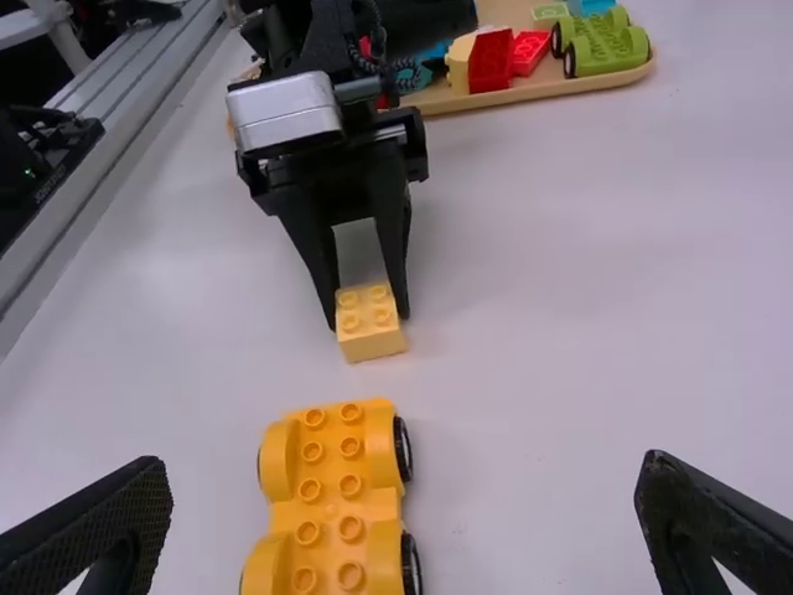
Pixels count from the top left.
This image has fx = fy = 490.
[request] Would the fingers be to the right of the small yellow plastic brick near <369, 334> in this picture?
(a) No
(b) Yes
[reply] b
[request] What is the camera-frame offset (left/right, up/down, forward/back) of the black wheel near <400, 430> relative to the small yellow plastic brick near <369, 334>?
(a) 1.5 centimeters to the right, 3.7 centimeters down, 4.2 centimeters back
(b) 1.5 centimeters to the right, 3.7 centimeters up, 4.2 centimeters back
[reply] a
